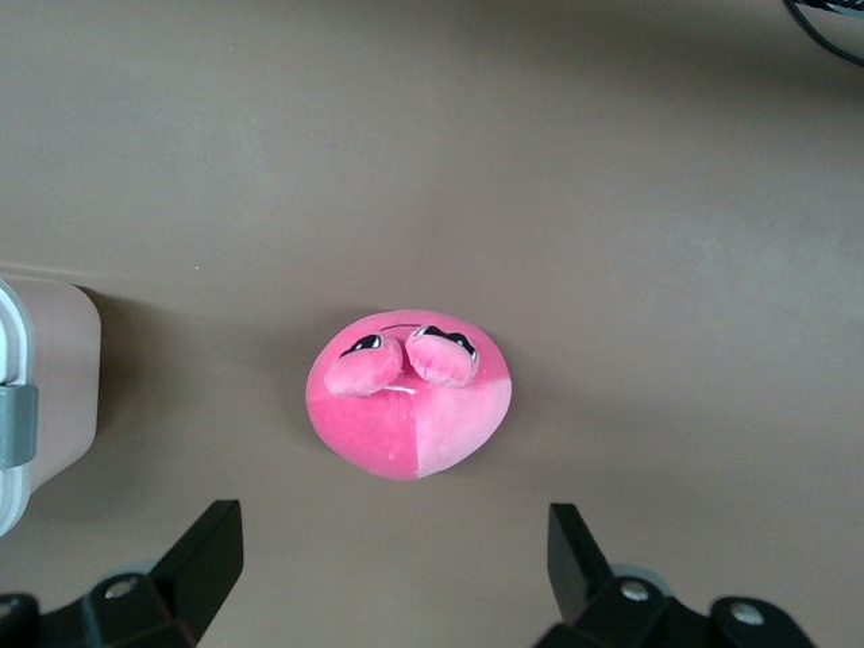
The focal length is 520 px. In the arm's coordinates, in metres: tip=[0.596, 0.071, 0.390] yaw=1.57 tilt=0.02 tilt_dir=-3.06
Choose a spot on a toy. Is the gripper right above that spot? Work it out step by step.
Toy: pixel (409, 390)
Going straight down, the gripper lands at: (419, 372)
Error right in the image ≈ -0.007 m
Error up in the image ≈ -0.014 m
Image right, in the arm's axes = (cos(yaw), sin(yaw)) = (cos(1.57), sin(1.57)) = (0.001, 1.000)
Image up, in the arm's axes = (-sin(yaw), cos(yaw)) = (-1.000, 0.001)
Move = error right × image right + error up × image up = -0.007 × (0.001, 1.000) + (-0.014) × (-1.000, 0.001) = (0.014, -0.007) m
Goal = tip + move = (0.596, 0.071) + (0.014, -0.007) = (0.610, 0.064) m
Length of the move = √(0.014² + (-0.007)²) = 0.016 m
Lined up (within 0.02 m)? 0.016 < 0.02, so yes
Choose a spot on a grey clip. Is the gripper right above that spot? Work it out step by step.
Grey clip: pixel (19, 398)
Going straight down, the gripper lands at: (419, 372)
Error right in the image ≈ -0.304 m
Error up in the image ≈ -0.012 m
Image right, in the arm's axes = (cos(yaw), sin(yaw)) = (cos(1.57), sin(1.57)) = (0.001, 1.000)
Image up, in the arm's axes = (-sin(yaw), cos(yaw)) = (-1.000, 0.001)
Move = error right × image right + error up × image up = -0.304 × (0.001, 1.000) + (-0.012) × (-1.000, 0.001) = (0.012, -0.304) m
Goal = tip + move = (0.596, 0.071) + (0.012, -0.304) = (0.608, -0.233) m
Length of the move = √(0.012² + (-0.304)²) = 0.304 m
Lined up (within 0.02 m)? 0.304 ≥ 0.02, so no
